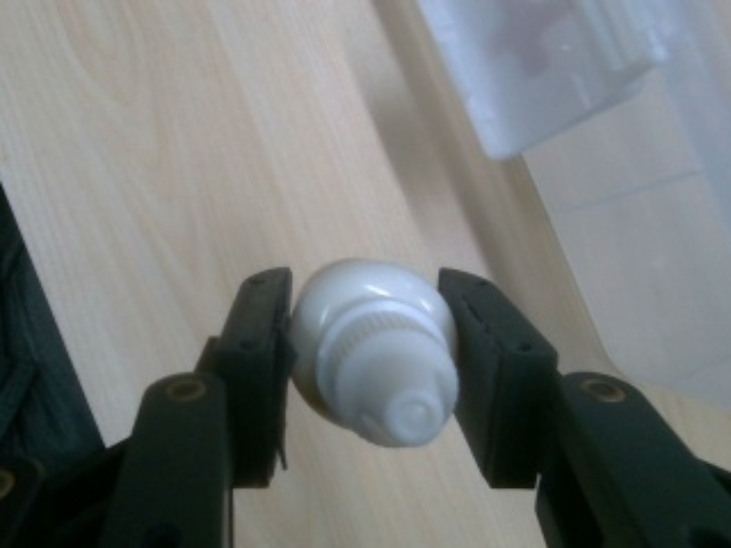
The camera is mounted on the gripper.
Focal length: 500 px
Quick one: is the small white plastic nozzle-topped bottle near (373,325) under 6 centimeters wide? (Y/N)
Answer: Y
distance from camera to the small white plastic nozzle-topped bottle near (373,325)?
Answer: ~7.7 centimeters
